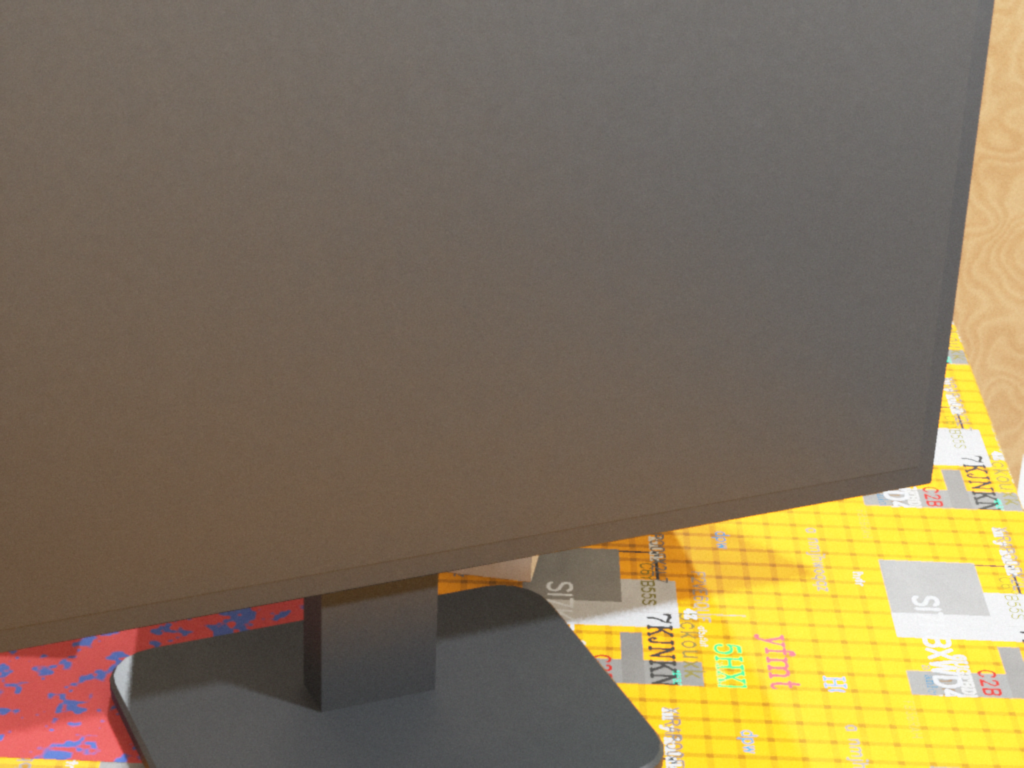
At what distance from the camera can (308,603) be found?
106.4 centimetres

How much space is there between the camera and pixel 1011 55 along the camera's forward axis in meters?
2.220

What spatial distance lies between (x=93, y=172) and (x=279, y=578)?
0.207 meters

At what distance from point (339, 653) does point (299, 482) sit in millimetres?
99

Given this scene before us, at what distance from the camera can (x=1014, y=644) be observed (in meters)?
1.164

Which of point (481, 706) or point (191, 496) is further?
point (481, 706)

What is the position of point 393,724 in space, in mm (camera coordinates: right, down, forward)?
(-53, 152, 1063)

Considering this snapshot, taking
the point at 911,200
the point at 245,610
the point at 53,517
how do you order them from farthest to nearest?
1. the point at 245,610
2. the point at 911,200
3. the point at 53,517

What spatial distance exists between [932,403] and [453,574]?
0.257 metres

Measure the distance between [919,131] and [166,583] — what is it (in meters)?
0.384

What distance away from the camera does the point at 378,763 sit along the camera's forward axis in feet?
3.399

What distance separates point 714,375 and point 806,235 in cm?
7.5

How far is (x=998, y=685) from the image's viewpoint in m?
1.130

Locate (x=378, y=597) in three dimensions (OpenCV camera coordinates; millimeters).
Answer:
(-59, 95, 1055)

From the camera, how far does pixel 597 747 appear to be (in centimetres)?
105.3

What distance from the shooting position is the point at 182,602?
3.295 feet

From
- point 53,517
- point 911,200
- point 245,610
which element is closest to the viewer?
point 53,517

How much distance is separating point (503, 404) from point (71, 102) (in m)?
0.240

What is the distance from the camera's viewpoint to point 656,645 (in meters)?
1.150

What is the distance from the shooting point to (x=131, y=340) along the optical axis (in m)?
0.942

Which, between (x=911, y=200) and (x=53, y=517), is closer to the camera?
(x=53, y=517)

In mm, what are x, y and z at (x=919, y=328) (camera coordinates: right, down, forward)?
(189, -26, 1100)
